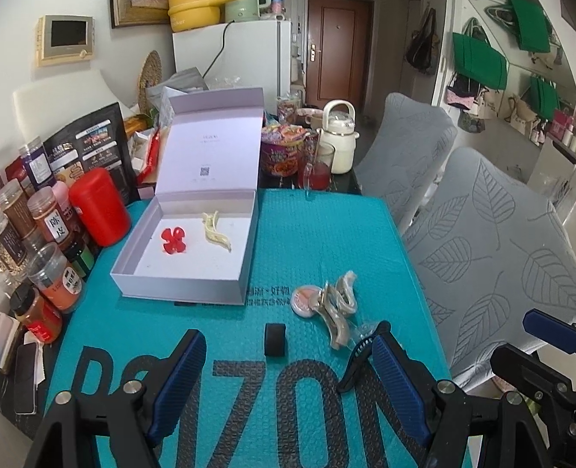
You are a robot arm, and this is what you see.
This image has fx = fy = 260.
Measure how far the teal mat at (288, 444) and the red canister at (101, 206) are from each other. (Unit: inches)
20.5 inches
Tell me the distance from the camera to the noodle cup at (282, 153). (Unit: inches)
24.7 inches
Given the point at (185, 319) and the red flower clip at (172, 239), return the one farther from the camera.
the red flower clip at (172, 239)
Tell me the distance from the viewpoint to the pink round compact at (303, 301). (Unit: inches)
14.9 inches
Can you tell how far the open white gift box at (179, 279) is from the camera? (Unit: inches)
13.7 inches
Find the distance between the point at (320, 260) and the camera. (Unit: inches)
17.8 inches
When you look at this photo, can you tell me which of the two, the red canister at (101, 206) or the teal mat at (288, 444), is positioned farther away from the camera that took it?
the red canister
